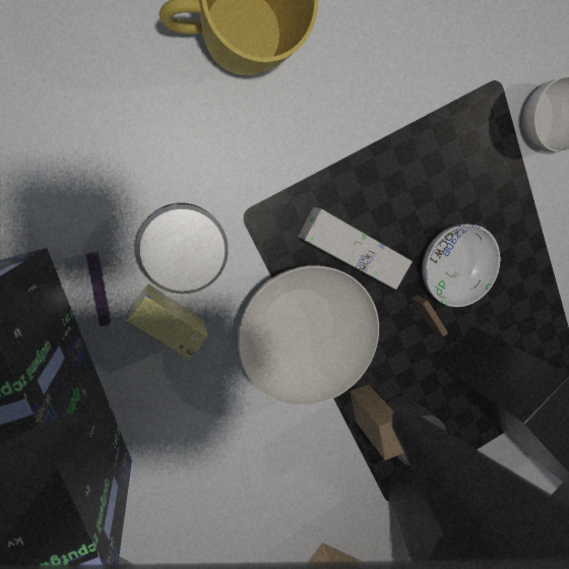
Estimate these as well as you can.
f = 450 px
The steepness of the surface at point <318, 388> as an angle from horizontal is 62°.
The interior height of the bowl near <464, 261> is 22 mm.
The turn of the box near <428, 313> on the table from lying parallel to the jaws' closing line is 54°.
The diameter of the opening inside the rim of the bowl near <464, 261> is 90 mm.
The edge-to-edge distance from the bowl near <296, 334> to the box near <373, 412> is 37 mm.
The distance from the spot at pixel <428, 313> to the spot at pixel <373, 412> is 128 mm.
